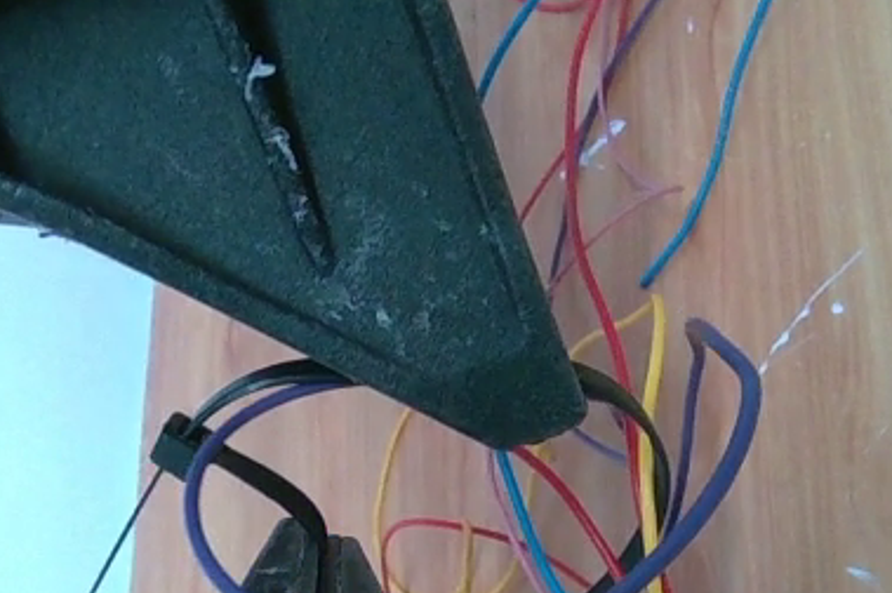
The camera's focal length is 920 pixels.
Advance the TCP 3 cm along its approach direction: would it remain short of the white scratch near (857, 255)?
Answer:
Yes.
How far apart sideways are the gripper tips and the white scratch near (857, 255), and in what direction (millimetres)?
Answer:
110 mm right.
